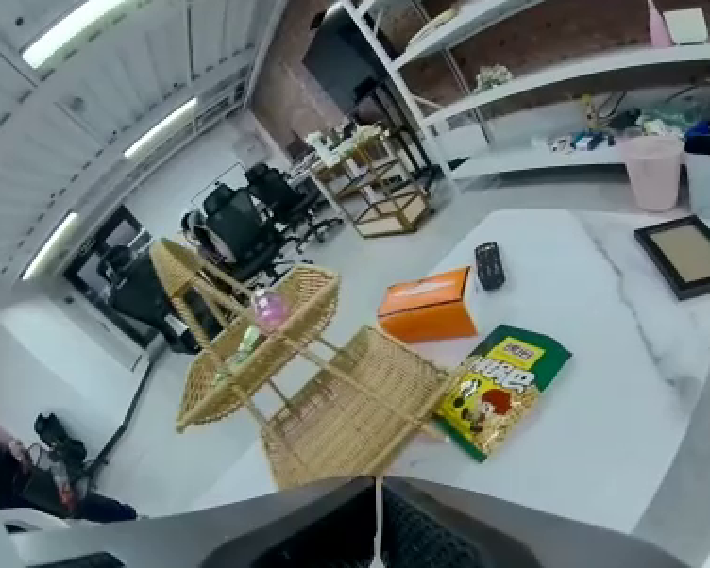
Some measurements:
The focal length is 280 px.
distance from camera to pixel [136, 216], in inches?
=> 178.3
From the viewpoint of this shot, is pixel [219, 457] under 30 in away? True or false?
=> False
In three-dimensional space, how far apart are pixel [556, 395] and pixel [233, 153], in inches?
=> 226.3
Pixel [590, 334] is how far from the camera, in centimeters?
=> 27.9
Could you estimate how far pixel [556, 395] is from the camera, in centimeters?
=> 25.1
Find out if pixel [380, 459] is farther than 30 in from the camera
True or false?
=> False
